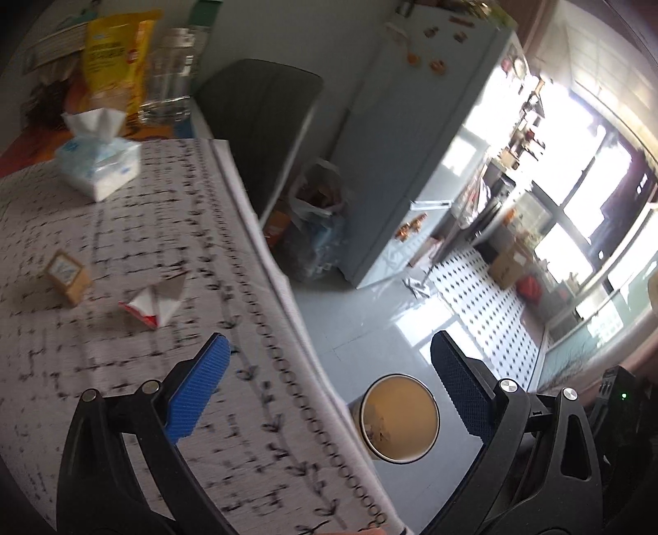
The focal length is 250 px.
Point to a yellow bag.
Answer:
(113, 62)

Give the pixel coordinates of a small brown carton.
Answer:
(69,277)

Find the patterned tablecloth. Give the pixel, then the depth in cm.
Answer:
[123,371], 13.6 cm

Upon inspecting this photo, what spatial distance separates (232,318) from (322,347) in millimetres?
891

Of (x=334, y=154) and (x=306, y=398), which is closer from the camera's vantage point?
(x=306, y=398)

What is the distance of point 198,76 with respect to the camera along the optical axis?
62.2 cm

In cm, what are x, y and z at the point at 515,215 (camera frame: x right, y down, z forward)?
(218.6, -56.2, 232.3)

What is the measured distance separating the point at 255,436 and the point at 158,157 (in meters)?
0.421

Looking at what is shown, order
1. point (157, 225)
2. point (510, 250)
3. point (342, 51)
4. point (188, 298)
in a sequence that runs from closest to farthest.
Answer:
point (188, 298) → point (157, 225) → point (342, 51) → point (510, 250)

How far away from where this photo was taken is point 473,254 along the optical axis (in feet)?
7.726

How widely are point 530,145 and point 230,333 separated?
318.7 cm

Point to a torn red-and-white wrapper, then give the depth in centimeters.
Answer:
(154, 303), 18.4 centimeters

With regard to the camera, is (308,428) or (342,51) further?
(342,51)

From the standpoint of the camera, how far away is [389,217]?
105.9 centimetres

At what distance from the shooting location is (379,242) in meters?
1.136

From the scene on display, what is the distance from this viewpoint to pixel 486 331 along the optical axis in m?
1.564

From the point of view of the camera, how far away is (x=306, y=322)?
3.611 feet

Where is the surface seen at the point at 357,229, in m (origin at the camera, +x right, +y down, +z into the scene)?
(0.139, -0.164, 1.215)

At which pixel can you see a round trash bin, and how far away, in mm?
(398, 418), 644 mm

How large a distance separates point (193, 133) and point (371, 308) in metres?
1.140

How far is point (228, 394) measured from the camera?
0.164 meters

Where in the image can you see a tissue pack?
(99, 167)

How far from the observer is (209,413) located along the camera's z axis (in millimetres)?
148
